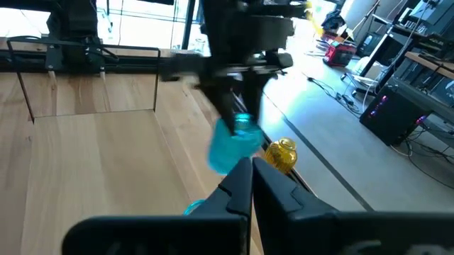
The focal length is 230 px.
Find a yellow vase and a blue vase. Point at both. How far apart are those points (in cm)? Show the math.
Yellow vase: at (281, 156), depth ≈ 43.5 cm
Blue vase: at (230, 147), depth ≈ 30.1 cm
Gap across the image ≈ 9.9 cm
Depth gap = 43.5 - 30.1 = 13.4 cm
Total distance = √(gap across the image² + depth gap²) = √(9.9² + 13.4²) = 16.7 cm
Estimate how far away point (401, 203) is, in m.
1.854
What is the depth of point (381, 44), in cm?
345.5
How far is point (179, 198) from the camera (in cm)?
34.7
